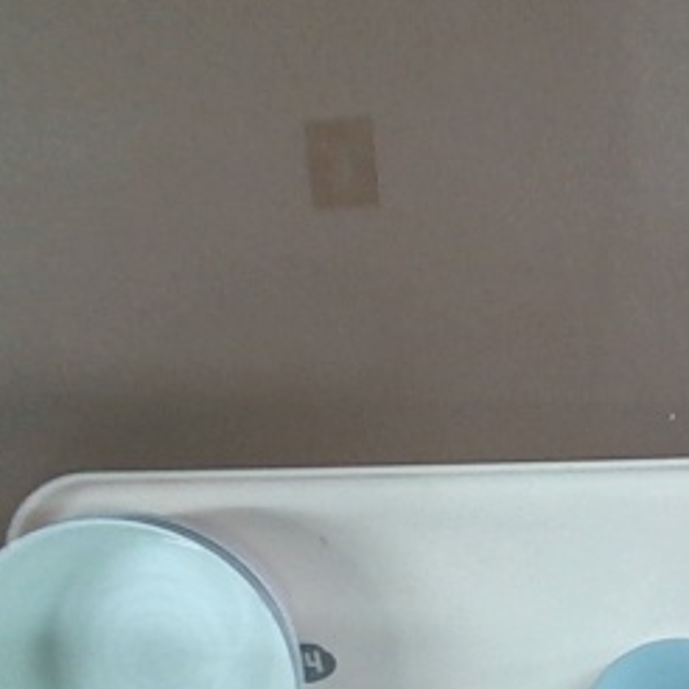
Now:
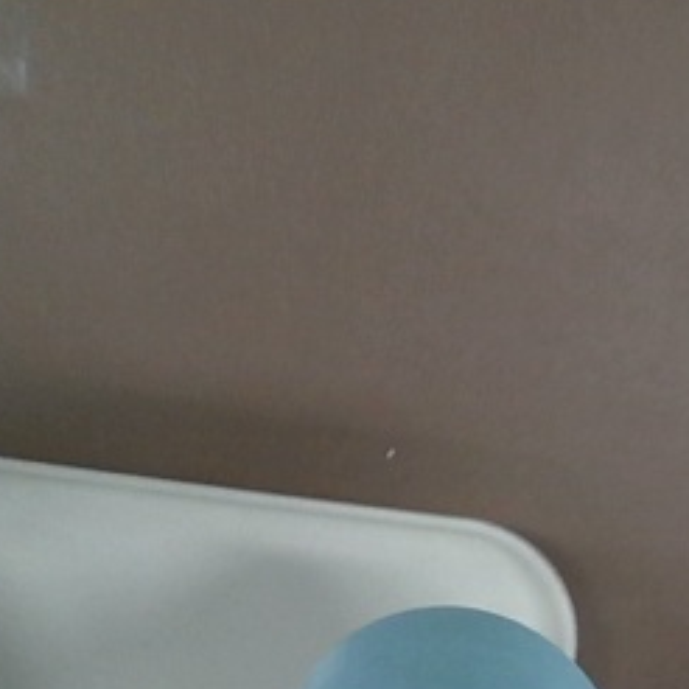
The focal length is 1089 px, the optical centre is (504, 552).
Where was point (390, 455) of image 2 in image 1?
[673, 417]
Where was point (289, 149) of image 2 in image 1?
[575, 208]
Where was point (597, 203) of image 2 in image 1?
out of view
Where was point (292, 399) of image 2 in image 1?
[598, 388]
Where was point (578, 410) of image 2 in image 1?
out of view
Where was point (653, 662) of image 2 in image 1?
out of view
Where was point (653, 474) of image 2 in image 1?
out of view
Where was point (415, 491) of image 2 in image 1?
out of view
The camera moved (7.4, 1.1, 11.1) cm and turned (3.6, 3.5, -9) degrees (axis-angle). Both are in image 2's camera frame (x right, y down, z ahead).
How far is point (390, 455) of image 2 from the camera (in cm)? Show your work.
Match in image 1: (673, 417)
Lens distortion: small
With the camera's turn undone = (673, 417) rotated by (-3.6, -3.5, 9) degrees = (618, 509)
Shift in x = 618 - 390 = 228 px
Pixels from centre = 618 - 504 = 114 px
Depth = (focal length · move right - pixels from centre · move ahead) / shift = (1089 · 7.4 - 114 · 11.1) / 228 = (8058.6 - 1265.4) / 228 = 6793.2 / 228 = 29.8 cm
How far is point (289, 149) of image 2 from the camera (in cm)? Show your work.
Match in image 1: (575, 208)
Lens distortion: small
With the camera's turn undone = (575, 208) rotated by (-3.6, -3.5, 9) degrees = (554, 292)
Shift in x = 554 - 289 = 265 px
Pixels from centre = 554 - 504 = 50 px
Depth = (focal length · move right - pixels from centre · move ahead) / shift = (1089 · 7.4 - 50 · 11.1) / 265 = (8058.6 - 555) / 265 = 7503.6 / 265 = 28.3 cm
